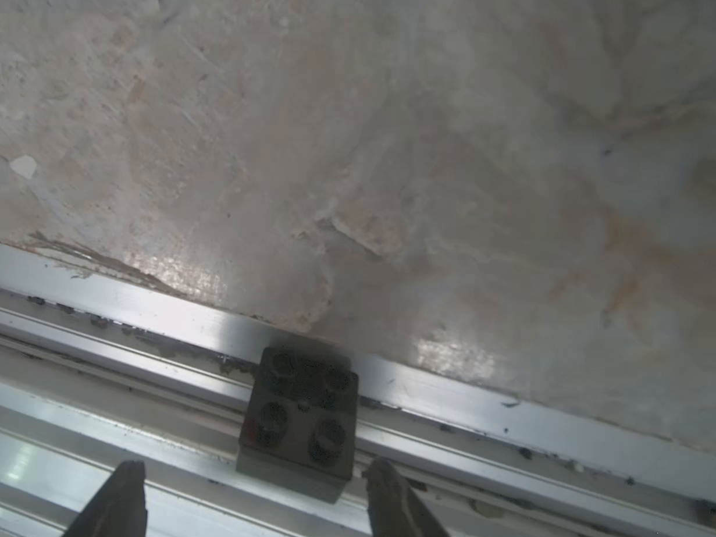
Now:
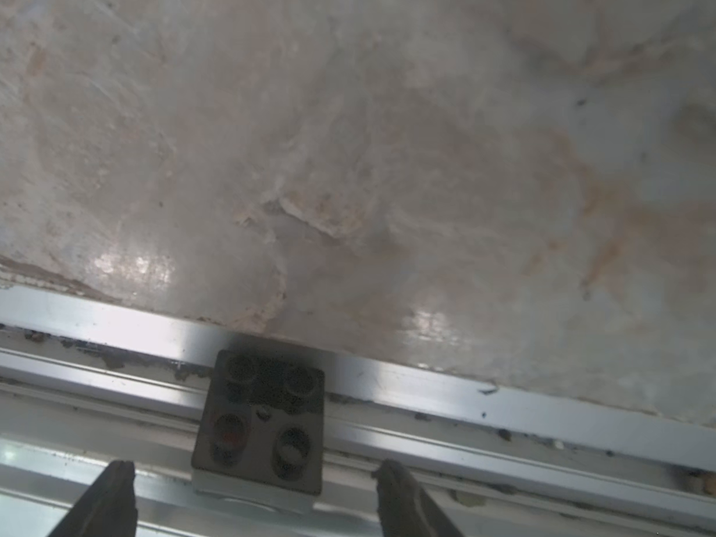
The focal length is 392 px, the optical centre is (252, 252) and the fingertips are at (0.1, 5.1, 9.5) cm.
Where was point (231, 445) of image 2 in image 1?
[275, 428]
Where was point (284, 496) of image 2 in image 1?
[318, 479]
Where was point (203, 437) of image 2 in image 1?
[249, 419]
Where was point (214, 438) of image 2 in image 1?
[260, 421]
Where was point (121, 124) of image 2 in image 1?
[202, 146]
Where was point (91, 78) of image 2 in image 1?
[180, 107]
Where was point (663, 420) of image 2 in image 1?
[678, 447]
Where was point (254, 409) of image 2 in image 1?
[295, 400]
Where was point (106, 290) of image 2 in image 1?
[174, 284]
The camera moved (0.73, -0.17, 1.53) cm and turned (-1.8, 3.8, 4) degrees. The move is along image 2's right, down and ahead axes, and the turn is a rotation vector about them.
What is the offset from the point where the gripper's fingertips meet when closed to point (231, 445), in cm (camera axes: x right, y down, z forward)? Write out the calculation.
In image 1: (275, 428)
Lens distortion: small
Corrected for the turn = (275, 428) rotated by (1.8, -3.8, -4) degrees = (260, 412)
Parallax in y = 412 - 445 = -33 px
Pixels from centre = 412 - 252 = 160 px
Depth = (focal length · move down - pixels from centre · move ahead) / parallax = (392 · (-0.17) - 160 · 1.53) / (-33) = (-66.64 - 244.8) / (-33) = -311.44 / (-33) = 9.4 cm
Right of the camera ≈ -0.5 cm
Down from the camera ≈ 4.3 cm
From the fingertips = (right, down, depth) - fingertips = (-0.5, 4.3, 9.4) - (0.1, 5.1, 9.5) = (-0.6, -0.8, -0.1) cm
Between the fingers? yes
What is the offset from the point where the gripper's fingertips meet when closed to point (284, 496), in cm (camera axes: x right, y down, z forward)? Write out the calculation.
In image 1: (318, 479)
Lens distortion: small
Corrected for the turn = (318, 479) rotated by (1.8, -3.8, -4) degrees = (305, 457)
Parallax in y = 457 - 496 = -39 px
Pixels from centre = 457 - 252 = 205 px
Depth = (focal length · move down - pixels from centre · move ahead) / parallax = (392 · (-0.17) - 205 · 1.53) / (-39) = (-66.64 - 313.65) / (-39) = -380.29 / (-39) = 9.8 cm
Right of the camera ≈ 0.8 cm
Down from the camera ≈ 5.7 cm
From the fingertips = (right, down, depth) - fingertips = (0.8, 5.7, 9.8) - (0.1, 5.1, 9.5) = (0.7, 0.6, 0.3) cm
Between the fingers? yes
